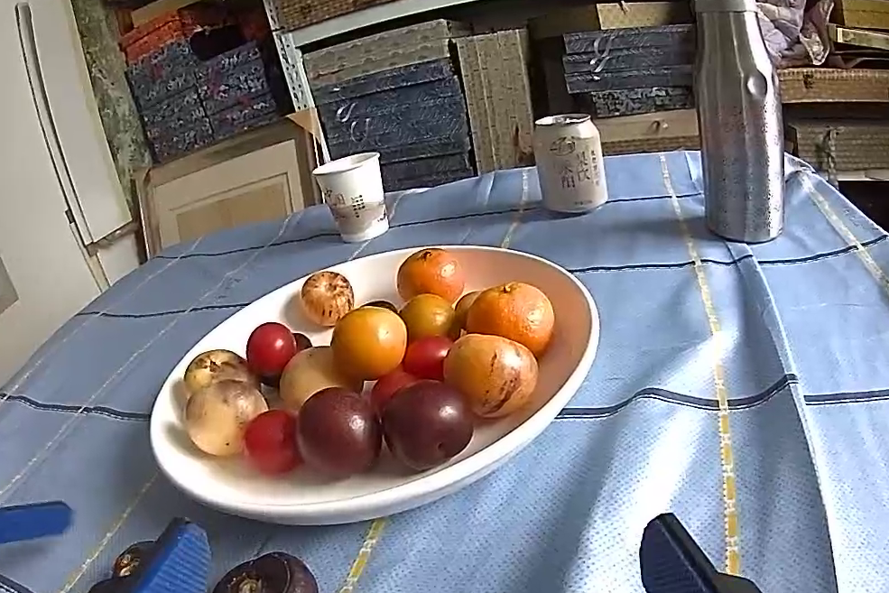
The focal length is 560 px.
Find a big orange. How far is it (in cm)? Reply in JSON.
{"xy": [515, 311], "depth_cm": 28.2}
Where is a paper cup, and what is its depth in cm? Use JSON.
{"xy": [350, 181], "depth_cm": 54.2}
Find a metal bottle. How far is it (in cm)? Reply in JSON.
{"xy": [736, 88], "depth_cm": 32.8}
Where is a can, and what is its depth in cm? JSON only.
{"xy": [566, 141], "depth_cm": 46.2}
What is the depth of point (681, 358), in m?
0.28
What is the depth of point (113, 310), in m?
0.59
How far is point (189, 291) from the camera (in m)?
0.58
